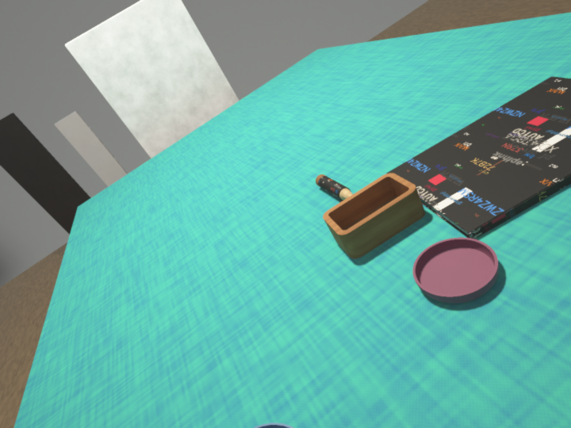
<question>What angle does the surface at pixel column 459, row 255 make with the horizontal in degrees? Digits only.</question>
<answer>0</answer>
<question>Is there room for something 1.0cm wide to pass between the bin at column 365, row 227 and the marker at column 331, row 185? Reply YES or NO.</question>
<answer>YES</answer>
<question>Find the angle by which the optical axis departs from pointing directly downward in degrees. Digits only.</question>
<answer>62</answer>
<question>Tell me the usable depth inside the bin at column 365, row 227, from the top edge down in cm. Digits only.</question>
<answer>2.7</answer>
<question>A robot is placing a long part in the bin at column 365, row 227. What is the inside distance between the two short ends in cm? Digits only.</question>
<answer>8.0</answer>
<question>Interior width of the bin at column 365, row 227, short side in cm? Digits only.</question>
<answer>4.4</answer>
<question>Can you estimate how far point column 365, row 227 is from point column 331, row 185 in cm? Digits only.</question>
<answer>13.2</answer>
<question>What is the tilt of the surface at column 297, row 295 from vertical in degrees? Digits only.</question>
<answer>90</answer>
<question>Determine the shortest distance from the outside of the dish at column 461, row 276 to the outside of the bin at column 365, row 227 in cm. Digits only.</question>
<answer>5.1</answer>
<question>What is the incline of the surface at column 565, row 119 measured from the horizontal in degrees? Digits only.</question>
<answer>0</answer>
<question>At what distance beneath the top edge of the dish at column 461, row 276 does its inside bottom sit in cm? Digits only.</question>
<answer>0.9</answer>
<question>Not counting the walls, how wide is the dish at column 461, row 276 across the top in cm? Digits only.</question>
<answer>6.1</answer>
